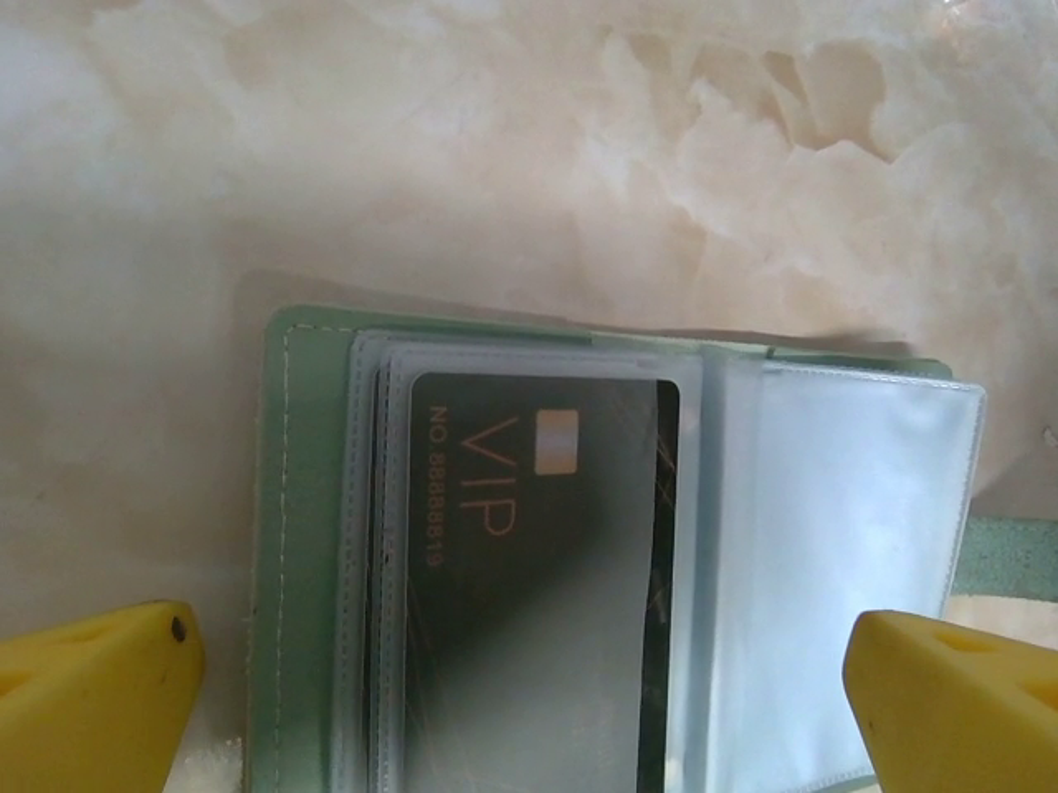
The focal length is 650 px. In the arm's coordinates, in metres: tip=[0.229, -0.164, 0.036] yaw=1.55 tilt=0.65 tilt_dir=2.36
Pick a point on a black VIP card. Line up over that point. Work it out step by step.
Black VIP card: pixel (541, 483)
Where the gripper would land: (486, 612)
Offset right in the image ~ 0.011 m
Offset up in the image ~ 0.020 m
Image right, in the arm's axes = (cos(yaw), sin(yaw)) = (cos(1.55), sin(1.55)) = (0.021, 1.000)
Image up, in the arm's axes = (-sin(yaw), cos(yaw)) = (-1.000, 0.021)
Move = offset right * image right + offset up * image up = 0.011 * (0.021, 1.000) + 0.020 * (-1.000, 0.021) = (-0.020, 0.011) m
Goal = tip + move = (0.229, -0.164) + (-0.020, 0.011) = (0.209, -0.153) m
Length of the move = sqrt((-0.020)**2 + 0.011**2) = 0.023 m
Already lined up (within 0.02 m)? 0.023 >= 0.02, so no
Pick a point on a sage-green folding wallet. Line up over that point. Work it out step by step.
Sage-green folding wallet: pixel (757, 590)
Where the gripper would land: (486, 612)
Offset right in the image ~ 0.062 m
Offset up in the image ~ -0.005 m, ignoring height (the point only appears above the landing spot because of the viewpoint)
Image right, in the arm's axes = (cos(yaw), sin(yaw)) = (cos(1.55), sin(1.55)) = (0.021, 1.000)
Image up, in the arm's axes = (-sin(yaw), cos(yaw)) = (-1.000, 0.021)
Move = offset right * image right + offset up * image up = 0.062 * (0.021, 1.000) + (-0.005) * (-1.000, 0.021) = (0.006, 0.062) m
Goal = tip + move = (0.229, -0.164) + (0.006, 0.062) = (0.235, -0.102) m
Length of the move = sqrt(0.006**2 + 0.062**2) = 0.062 m
Already lined up (within 0.02 m)? 0.062 >= 0.02, so no
